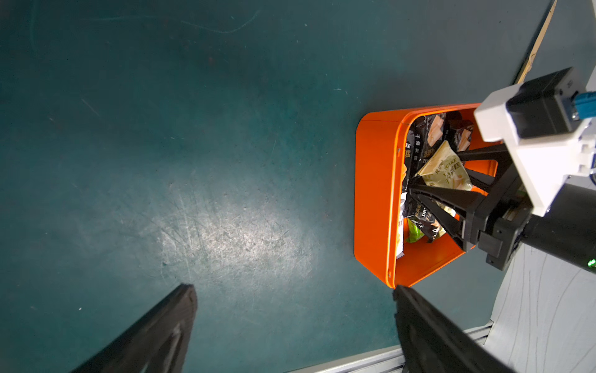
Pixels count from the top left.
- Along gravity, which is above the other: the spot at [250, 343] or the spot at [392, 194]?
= spot at [392, 194]
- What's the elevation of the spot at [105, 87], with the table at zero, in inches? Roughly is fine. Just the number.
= 0
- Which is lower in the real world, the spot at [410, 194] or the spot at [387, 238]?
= spot at [410, 194]
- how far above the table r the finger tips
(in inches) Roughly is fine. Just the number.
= 4
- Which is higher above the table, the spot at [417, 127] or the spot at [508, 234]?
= spot at [508, 234]
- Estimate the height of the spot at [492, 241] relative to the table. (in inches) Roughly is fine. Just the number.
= 4
